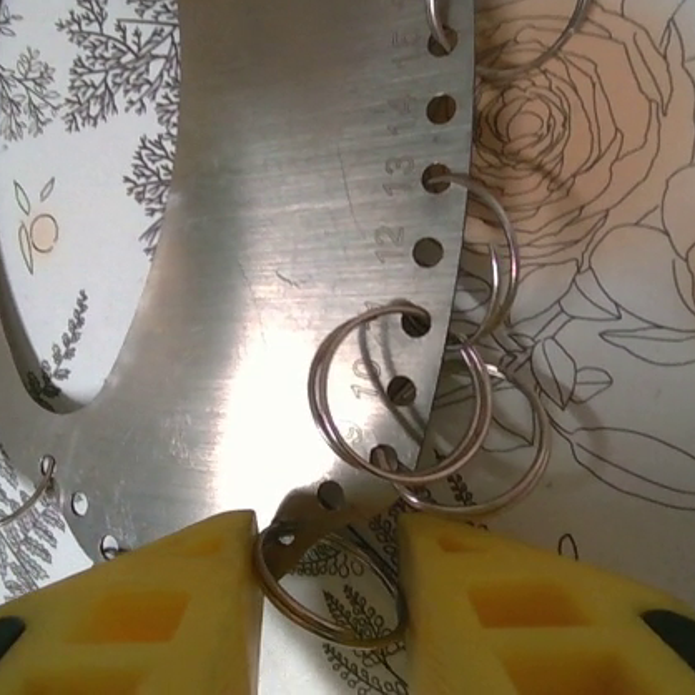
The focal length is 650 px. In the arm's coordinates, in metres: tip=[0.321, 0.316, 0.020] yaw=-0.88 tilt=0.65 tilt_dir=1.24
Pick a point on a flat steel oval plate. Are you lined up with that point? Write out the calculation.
Flat steel oval plate: at (270, 147)
Spot straight below the gripper: (336, 538)
Gap right in the image: about -0.010 m
Gap up in the image: about 0.060 m
Image right, in the arm's axes = (cos(yaw), sin(yaw)) = (cos(-0.88), sin(-0.88)) = (0.637, -0.771)
Image up, in the arm's axes = (-sin(yaw), cos(yaw)) = (0.771, 0.637)
Move = gap right * image right + gap up * image up = -0.010 * (0.637, -0.771) + 0.060 * (0.771, 0.637) = (0.040, 0.046) m
Goal = tip + move = (0.321, 0.316) + (0.040, 0.046) = (0.361, 0.362) m
Length of the move = sqrt(0.040^2 + 0.046^2) = 0.061 m
Lined up (within 0.02 m)? 0.061 >= 0.02, so no
